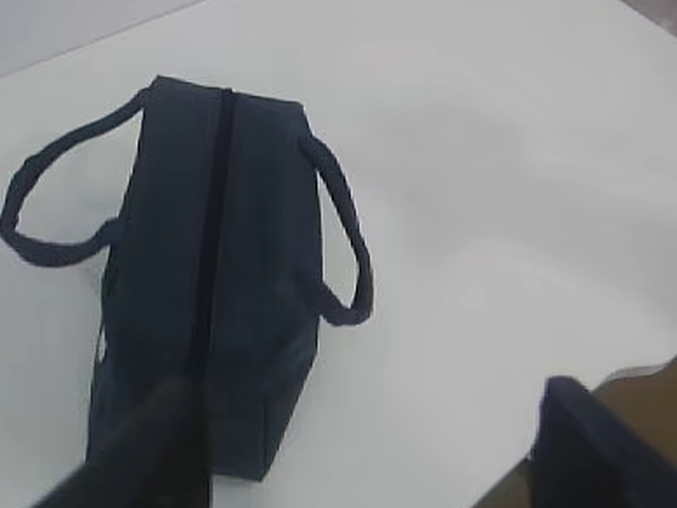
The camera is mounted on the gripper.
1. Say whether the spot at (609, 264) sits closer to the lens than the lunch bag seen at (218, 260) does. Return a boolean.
false
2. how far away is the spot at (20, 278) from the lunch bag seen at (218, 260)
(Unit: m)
Best guess: 0.255 meters.
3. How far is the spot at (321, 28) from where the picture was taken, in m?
It's 0.899 meters away.
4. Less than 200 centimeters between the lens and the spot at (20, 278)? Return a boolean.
true
